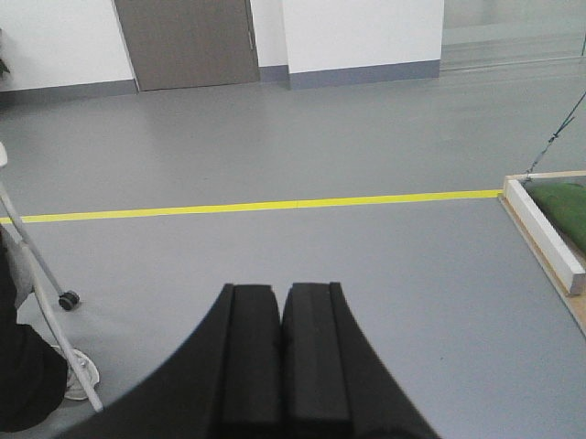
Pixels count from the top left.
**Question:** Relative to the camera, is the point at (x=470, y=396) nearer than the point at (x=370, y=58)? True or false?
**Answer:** True

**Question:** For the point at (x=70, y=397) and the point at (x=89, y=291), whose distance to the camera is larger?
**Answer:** The point at (x=89, y=291)

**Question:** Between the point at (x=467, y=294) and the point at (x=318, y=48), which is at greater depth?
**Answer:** The point at (x=318, y=48)

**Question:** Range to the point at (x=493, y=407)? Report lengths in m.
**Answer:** 1.01 m

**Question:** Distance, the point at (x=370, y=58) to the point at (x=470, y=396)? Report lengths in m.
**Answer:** 2.29 m

